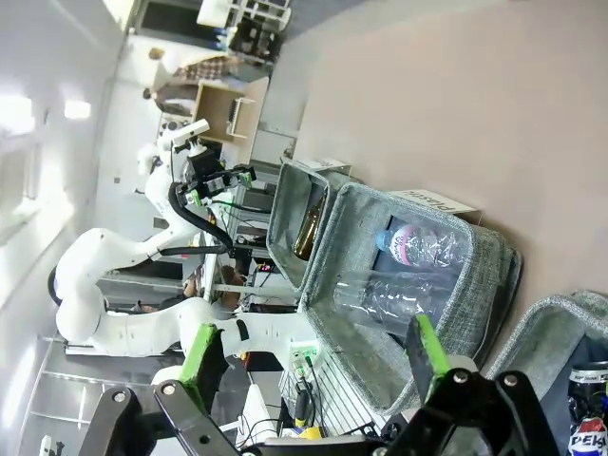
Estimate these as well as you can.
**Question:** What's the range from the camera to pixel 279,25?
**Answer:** Estimated at 4.295 m.

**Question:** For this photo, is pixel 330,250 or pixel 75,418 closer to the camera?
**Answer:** Pretty sure it's pixel 330,250.

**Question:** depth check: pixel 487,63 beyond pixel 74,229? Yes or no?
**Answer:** No.

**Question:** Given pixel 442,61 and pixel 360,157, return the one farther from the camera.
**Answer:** pixel 360,157

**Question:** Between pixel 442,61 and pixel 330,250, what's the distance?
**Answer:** ~0.356 m

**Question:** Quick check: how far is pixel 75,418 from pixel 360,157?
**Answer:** It comes to 3.755 m.

